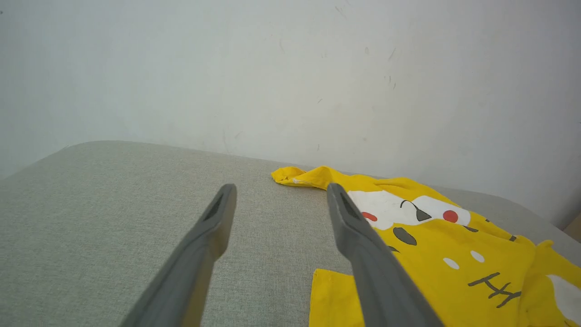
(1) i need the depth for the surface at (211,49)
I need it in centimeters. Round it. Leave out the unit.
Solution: 52
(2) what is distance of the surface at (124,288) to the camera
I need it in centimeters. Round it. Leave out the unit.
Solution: 20
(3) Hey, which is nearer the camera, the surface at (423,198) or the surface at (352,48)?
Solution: surface at (423,198)
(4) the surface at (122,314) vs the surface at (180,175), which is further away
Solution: surface at (180,175)
